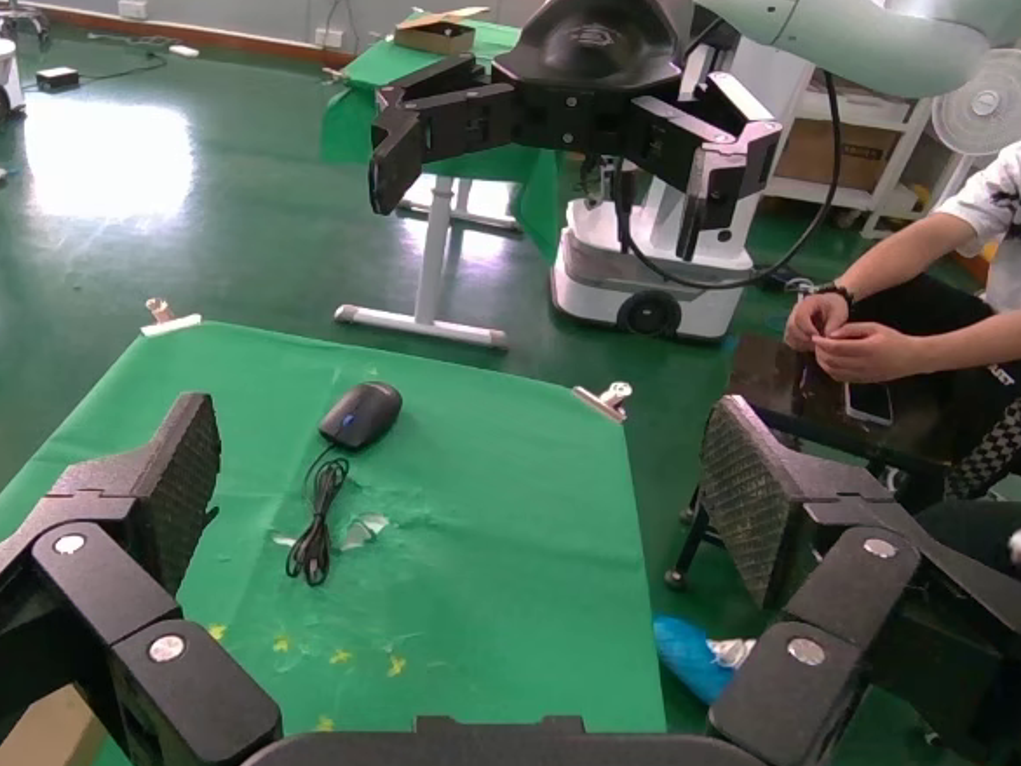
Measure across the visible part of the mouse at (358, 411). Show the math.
Physical span: about 6.1 cm
Endpoints: (342, 395), (382, 435)
Span in the image = sqrt((382 - 342)^2 + (435 - 395)^2) = 57 px
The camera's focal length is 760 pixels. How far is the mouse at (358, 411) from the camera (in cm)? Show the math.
Distance from the camera = focal length * physical span / span in the image = 760 * 6.1 / 57 = 81.3 cm
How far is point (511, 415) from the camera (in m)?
0.871
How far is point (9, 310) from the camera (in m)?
2.168
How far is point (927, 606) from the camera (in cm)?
10.2
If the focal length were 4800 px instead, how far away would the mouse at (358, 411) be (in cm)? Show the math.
Distance from the camera = focal length * physical span / span in the image = 4800 * 6.1 / 57 = 513.7 cm
